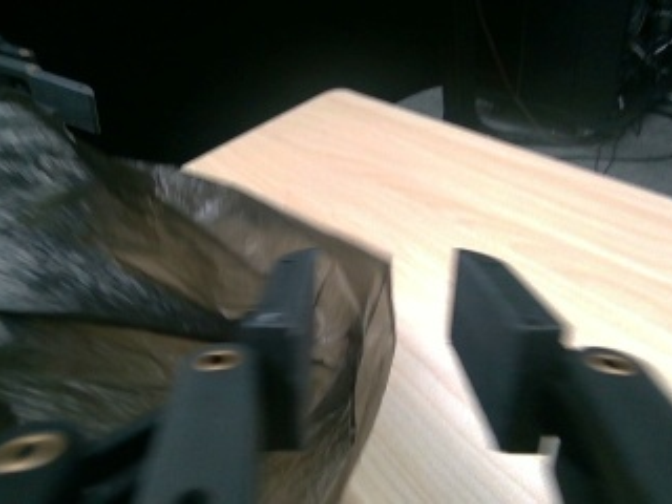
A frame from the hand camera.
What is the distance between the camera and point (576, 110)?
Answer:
146.3 cm
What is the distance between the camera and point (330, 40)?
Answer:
128.0 cm
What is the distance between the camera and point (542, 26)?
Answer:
134.8 cm
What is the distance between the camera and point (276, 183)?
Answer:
47.0 cm
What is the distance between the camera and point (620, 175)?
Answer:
141.0 cm
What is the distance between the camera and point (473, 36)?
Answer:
143.6 cm
